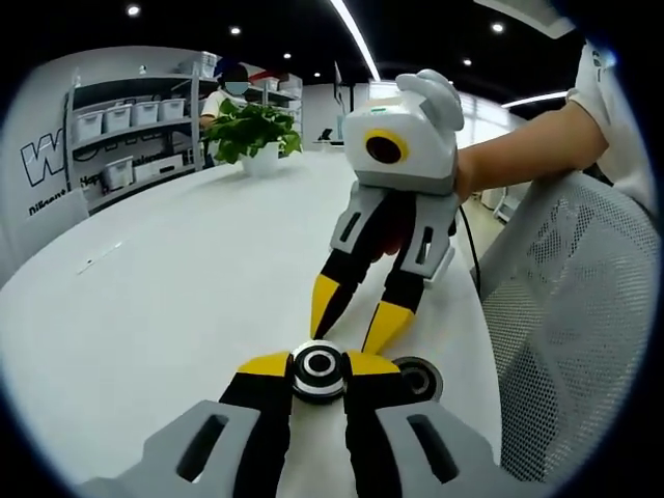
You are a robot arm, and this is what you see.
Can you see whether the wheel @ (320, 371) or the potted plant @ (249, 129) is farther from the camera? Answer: The potted plant
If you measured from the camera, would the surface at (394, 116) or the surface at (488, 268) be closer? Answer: The surface at (394, 116)
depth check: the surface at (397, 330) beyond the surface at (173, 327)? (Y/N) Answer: N
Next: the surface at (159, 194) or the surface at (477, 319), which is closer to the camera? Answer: The surface at (477, 319)
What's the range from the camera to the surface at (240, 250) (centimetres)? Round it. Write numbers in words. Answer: Twenty-eight centimetres
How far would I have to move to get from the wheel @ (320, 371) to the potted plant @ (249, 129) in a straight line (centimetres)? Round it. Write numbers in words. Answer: Seventy-five centimetres
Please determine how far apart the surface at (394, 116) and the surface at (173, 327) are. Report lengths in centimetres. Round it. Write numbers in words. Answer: Twenty-four centimetres
